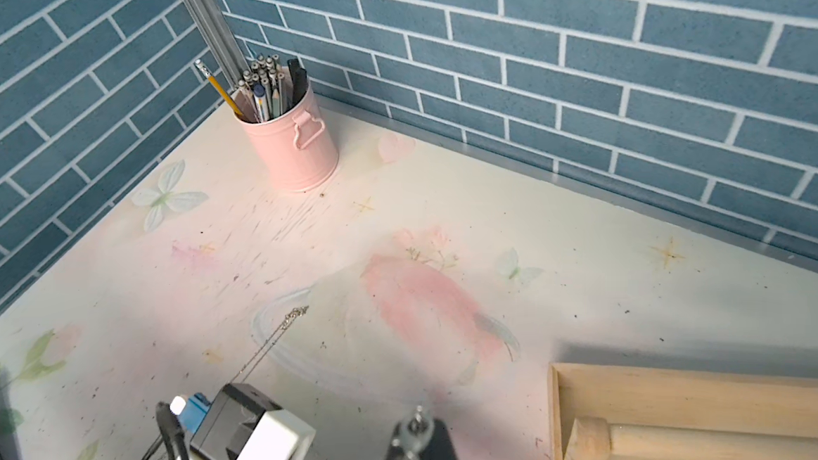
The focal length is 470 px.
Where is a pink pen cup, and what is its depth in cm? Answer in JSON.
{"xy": [292, 141], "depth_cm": 55.0}
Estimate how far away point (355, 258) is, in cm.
53.4
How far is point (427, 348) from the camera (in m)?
0.458
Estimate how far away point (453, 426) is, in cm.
41.2
